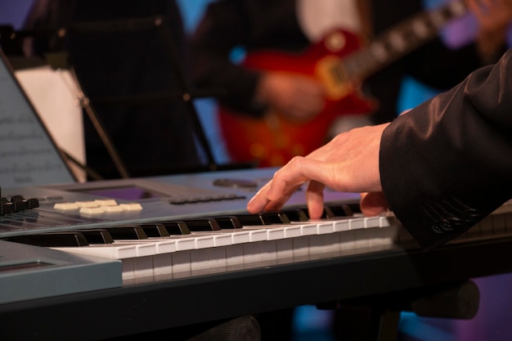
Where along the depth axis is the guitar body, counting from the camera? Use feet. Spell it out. Ten feet
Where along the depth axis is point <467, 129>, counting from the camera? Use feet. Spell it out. Four feet
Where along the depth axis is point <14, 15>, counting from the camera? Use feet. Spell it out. Eight feet
